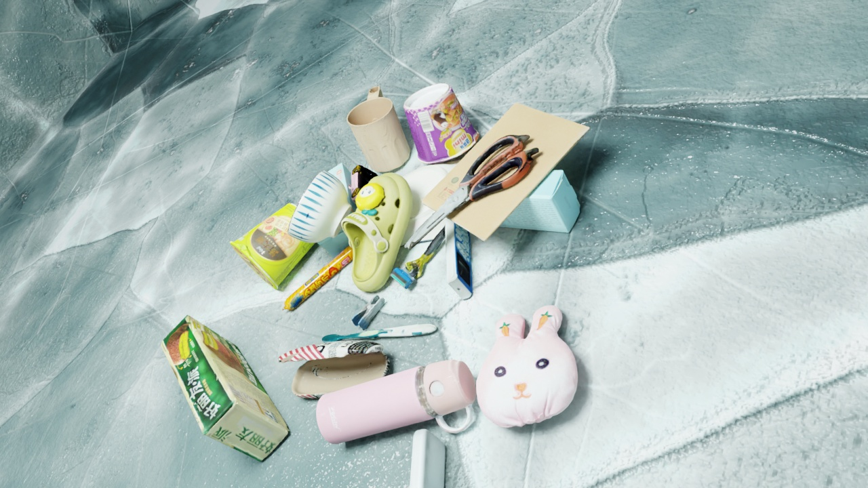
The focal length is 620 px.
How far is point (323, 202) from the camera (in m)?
0.94
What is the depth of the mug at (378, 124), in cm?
110.4
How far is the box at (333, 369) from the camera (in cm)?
86.2
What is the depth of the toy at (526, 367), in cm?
72.5
